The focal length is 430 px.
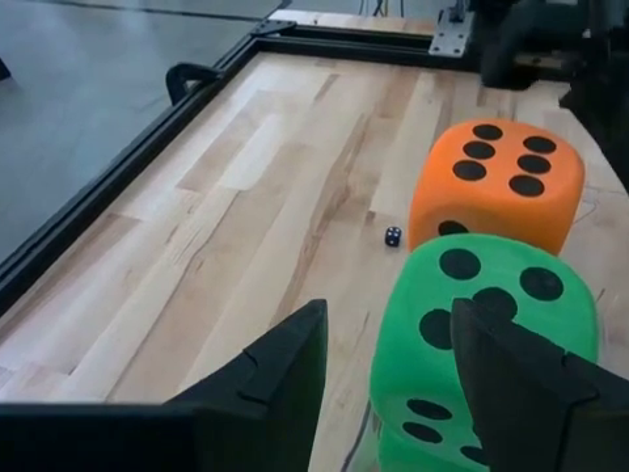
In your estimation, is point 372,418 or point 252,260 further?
point 252,260

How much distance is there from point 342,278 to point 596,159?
0.332 m

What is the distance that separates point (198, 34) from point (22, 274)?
127.93 inches

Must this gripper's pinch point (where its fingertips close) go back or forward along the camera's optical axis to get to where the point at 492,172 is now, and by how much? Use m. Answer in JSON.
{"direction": "forward", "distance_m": 0.099}

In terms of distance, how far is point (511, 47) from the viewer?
0.750 feet

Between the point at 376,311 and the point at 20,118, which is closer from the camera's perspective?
the point at 376,311

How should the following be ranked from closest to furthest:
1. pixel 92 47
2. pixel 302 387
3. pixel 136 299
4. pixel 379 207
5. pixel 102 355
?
pixel 302 387
pixel 102 355
pixel 136 299
pixel 379 207
pixel 92 47

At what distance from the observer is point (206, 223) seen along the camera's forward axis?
0.443 meters

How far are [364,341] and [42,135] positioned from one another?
265.8cm

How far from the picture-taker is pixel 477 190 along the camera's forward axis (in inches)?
7.89

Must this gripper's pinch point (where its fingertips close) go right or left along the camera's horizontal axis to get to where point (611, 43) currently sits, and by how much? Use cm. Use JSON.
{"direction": "right", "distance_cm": 14.3}

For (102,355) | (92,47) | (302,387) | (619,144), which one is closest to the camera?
(302,387)

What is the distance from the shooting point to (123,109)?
2.555 m

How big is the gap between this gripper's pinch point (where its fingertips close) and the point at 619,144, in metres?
0.217

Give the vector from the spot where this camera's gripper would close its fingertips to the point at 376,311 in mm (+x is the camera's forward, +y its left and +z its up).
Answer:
(243, -32, -43)

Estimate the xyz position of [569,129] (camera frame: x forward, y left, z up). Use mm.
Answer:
(498, -316, 133)

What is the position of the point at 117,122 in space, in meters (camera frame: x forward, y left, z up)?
(2.456, 1.086, 0.628)

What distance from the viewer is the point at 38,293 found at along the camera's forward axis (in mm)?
402

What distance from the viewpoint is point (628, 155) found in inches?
8.95

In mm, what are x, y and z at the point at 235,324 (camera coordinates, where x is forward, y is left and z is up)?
(357, 64, -73)

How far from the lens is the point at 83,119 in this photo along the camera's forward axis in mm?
2508

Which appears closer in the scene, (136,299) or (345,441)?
(345,441)

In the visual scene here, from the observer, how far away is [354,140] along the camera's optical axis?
51.9cm

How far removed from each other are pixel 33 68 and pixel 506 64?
3.561 metres

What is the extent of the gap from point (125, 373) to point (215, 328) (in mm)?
73

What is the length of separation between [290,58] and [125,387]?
0.546 meters

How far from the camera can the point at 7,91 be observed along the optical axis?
2.818 m
